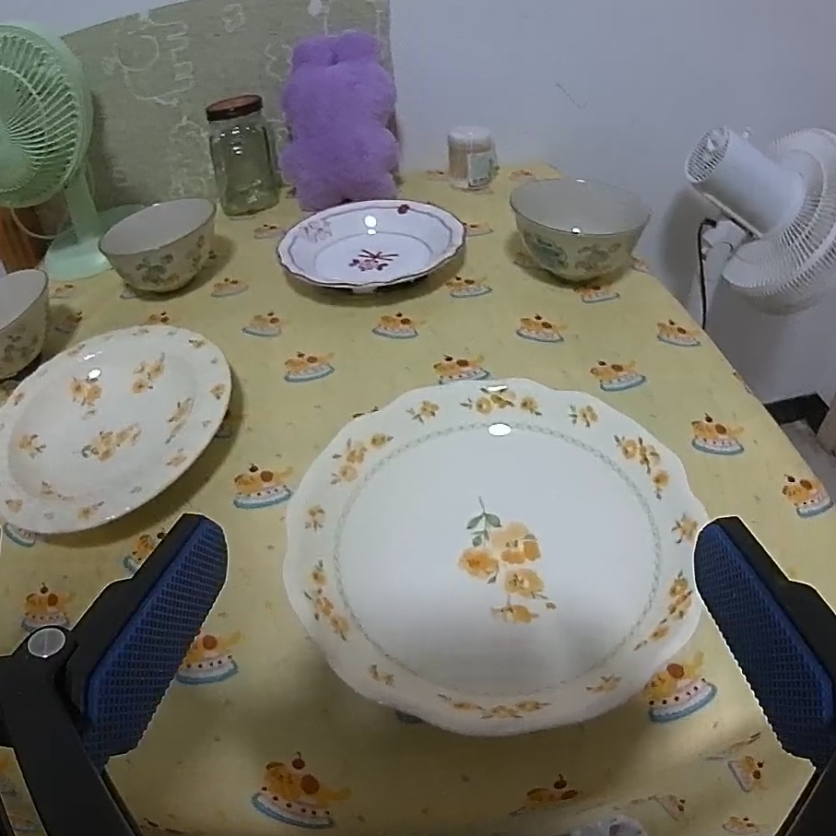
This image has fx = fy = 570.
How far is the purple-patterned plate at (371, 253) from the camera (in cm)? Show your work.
Actual span: about 17.7 cm
Opposite edges: (282, 267), (462, 222)
Span in the image = sqrt((462 - 282)^2 + (267 - 222)^2) = 186 px
Depth = focal length * actual span / span in the image = 570 * 17.7 / 186 = 54.2 cm
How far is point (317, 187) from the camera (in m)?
0.631
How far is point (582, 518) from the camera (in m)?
0.302
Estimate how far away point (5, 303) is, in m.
0.424
